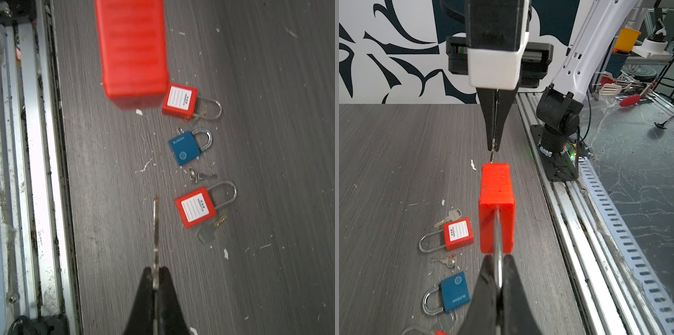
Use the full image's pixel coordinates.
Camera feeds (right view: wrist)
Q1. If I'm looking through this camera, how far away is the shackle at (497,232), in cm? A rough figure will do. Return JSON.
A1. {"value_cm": 9}

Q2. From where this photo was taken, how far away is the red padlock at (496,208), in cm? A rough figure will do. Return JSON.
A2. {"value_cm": 10}

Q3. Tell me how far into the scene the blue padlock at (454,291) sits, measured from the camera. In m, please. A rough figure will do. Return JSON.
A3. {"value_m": 0.26}

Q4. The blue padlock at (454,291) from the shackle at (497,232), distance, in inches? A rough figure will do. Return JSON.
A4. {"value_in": 9}

